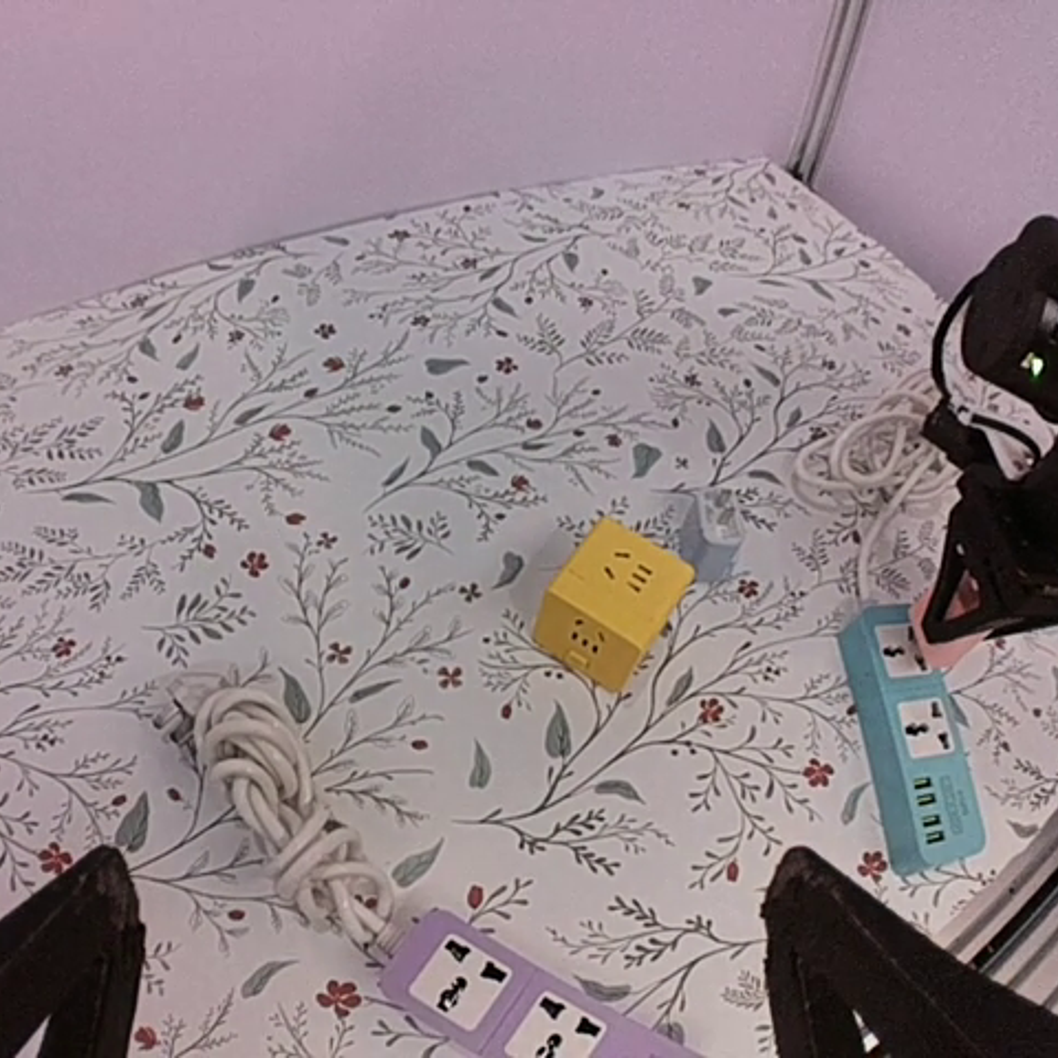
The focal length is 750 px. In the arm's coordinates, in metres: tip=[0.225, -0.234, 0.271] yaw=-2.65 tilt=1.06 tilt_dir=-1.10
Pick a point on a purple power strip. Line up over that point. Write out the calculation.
Purple power strip: at (452, 979)
Where the gripper would land: (421, 966)
Gap right in the image: about 0.014 m
Gap up in the image: about -0.006 m
Image right, in the arm's axes = (cos(yaw), sin(yaw)) = (cos(-2.65), sin(-2.65)) = (-0.882, -0.472)
Image up, in the arm's axes = (-sin(yaw), cos(yaw)) = (0.472, -0.882)
Move = gap right * image right + gap up * image up = 0.014 * (-0.882, -0.472) + (-0.006) * (0.472, -0.882) = (-0.015, -0.001) m
Goal = tip + move = (0.225, -0.234) + (-0.015, -0.001) = (0.210, -0.235) m
Length of the move = sqrt((-0.015)^2 + (-0.001)^2) = 0.015 m
Lined up already (within 0.02 m)? 0.015 < 0.02, so yes
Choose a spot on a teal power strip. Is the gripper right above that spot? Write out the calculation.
Teal power strip: at (920, 765)
Where the gripper would land: (421, 966)
Gap right in the image: about 0.268 m
Gap up in the image: about 0.081 m
Image right, in the arm's axes = (cos(yaw), sin(yaw)) = (cos(-2.65), sin(-2.65)) = (-0.882, -0.472)
Image up, in the arm's axes = (-sin(yaw), cos(yaw)) = (0.472, -0.882)
Move = gap right * image right + gap up * image up = 0.268 * (-0.882, -0.472) + 0.081 * (0.472, -0.882) = (-0.198, -0.198) m
Goal = tip + move = (0.225, -0.234) + (-0.198, -0.198) = (0.027, -0.432) m
Length of the move = sqrt((-0.198)^2 + (-0.198)^2) = 0.280 m
Lined up (within 0.02 m)? 0.280 >= 0.02, so no
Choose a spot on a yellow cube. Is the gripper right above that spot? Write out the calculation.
Yellow cube: at (611, 600)
Where the gripper would land: (421, 966)
Gap right in the image: about 0.089 m
Gap up in the image: about 0.171 m
Image right, in the arm's axes = (cos(yaw), sin(yaw)) = (cos(-2.65), sin(-2.65)) = (-0.882, -0.472)
Image up, in the arm's axes = (-sin(yaw), cos(yaw)) = (0.472, -0.882)
Move = gap right * image right + gap up * image up = 0.089 * (-0.882, -0.472) + 0.171 * (0.472, -0.882) = (0.002, -0.193) m
Goal = tip + move = (0.225, -0.234) + (0.002, -0.193) = (0.227, -0.427) m
Length of the move = sqrt(0.002^2 + (-0.193)^2) = 0.193 m
Lined up (within 0.02 m)? 0.193 >= 0.02, so no
